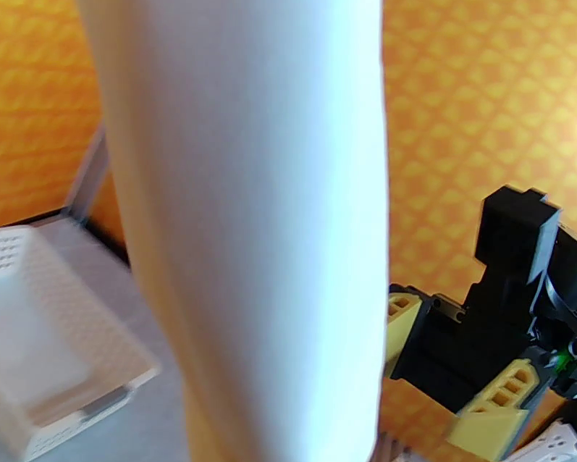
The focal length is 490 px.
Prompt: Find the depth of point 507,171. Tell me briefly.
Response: That's 27.9 inches.

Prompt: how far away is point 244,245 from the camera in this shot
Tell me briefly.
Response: About 1.5 inches.

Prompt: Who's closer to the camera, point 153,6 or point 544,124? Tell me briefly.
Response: That's point 153,6.

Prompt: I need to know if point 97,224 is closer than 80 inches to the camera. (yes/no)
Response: Yes.

